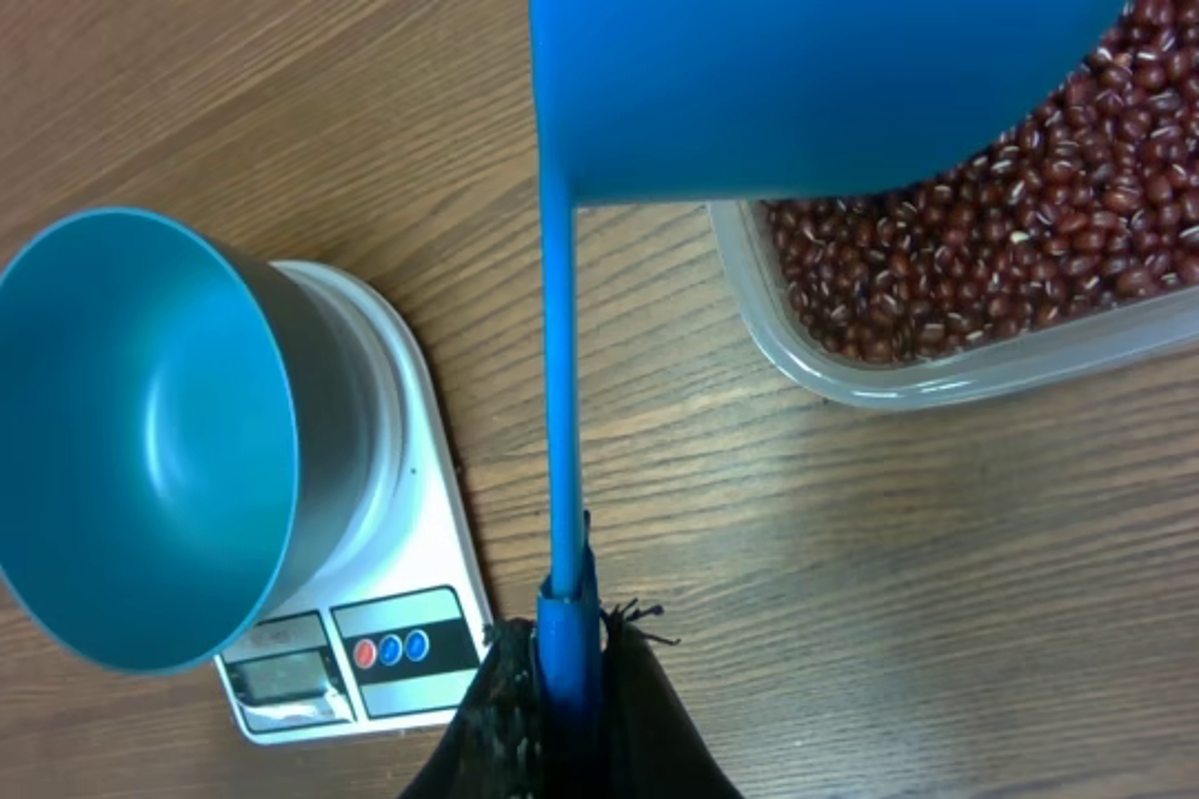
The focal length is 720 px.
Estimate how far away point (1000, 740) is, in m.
0.258
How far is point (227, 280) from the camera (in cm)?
29.5
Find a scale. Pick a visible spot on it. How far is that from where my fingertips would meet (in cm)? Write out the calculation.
Where the fingertips would meet: at (592, 661), depth ≈ 9.5 cm
Scale: at (356, 664), depth ≈ 32.7 cm
Forward = object depth − fingertip depth = 32.7 − 9.5 = 23.2 cm
Right of the fingertips ≈ -10.8 cm
Down from the fingertips ≈ 8.7 cm
Distance = √(forward² + right² + down²) = √(23.2² + (-10.8)² + 8.7²) = 27.0 cm
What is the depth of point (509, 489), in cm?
31.8
